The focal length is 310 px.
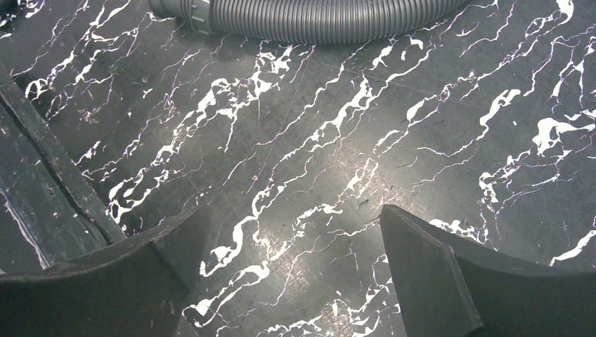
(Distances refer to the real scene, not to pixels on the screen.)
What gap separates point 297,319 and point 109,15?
45.6 centimetres

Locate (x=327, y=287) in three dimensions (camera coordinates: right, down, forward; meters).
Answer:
(0.030, 0.120, 0.314)

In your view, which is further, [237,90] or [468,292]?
[237,90]

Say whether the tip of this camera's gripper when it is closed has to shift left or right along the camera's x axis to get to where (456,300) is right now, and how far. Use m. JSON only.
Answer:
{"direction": "right", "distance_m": 0.043}

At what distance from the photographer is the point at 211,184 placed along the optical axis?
351mm

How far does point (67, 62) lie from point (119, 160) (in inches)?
6.58

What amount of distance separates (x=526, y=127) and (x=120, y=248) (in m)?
0.361

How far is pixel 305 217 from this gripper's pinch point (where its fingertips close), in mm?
182

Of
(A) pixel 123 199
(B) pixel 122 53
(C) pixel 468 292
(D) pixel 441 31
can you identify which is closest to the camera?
(C) pixel 468 292

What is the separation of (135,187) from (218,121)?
0.130 meters

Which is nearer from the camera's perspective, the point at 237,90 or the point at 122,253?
the point at 122,253

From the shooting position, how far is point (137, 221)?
1.183 feet

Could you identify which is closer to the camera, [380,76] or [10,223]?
[380,76]

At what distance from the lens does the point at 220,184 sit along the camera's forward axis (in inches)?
13.76

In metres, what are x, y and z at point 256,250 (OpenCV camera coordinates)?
(-0.045, 0.086, 0.332)

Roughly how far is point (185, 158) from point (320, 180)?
6.37 inches

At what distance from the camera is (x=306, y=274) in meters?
0.319

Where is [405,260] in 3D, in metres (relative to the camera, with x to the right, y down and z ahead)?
(0.041, 0.034, 0.116)

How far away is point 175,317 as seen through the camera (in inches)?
4.24

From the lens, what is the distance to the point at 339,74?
1.131 feet

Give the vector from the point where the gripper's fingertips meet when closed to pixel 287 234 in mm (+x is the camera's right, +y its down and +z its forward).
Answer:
(-10, 49, 180)

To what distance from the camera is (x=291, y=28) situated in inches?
12.95

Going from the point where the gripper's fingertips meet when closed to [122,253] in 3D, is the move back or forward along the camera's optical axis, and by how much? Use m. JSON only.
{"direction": "back", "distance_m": 0.065}

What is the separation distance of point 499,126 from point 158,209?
15.14 inches

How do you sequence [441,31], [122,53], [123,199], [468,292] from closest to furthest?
1. [468,292]
2. [441,31]
3. [123,199]
4. [122,53]

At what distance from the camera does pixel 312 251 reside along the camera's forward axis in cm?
32.2

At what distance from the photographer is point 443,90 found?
1.061 ft
